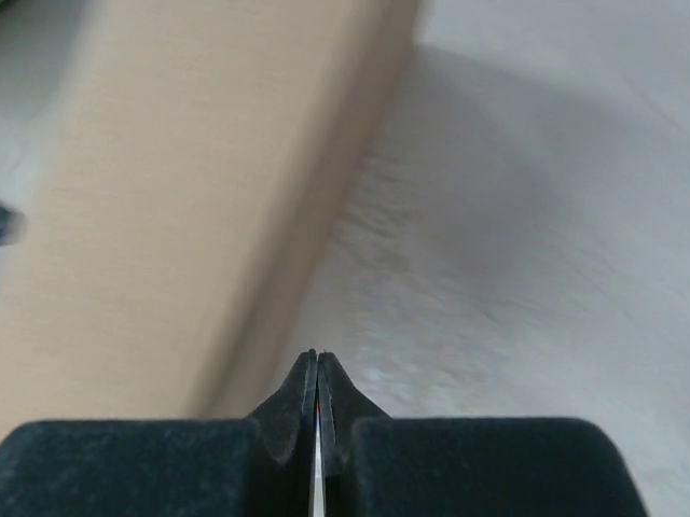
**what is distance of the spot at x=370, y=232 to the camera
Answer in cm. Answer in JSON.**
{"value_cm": 28.2}

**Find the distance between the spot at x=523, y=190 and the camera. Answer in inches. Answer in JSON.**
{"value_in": 10.4}

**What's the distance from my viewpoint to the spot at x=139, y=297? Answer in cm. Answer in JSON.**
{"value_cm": 15.2}

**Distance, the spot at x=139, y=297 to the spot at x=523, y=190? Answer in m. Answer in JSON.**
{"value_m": 0.208}

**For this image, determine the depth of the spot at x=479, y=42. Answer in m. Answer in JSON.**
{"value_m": 0.273}

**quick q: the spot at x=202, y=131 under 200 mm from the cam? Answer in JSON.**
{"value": true}

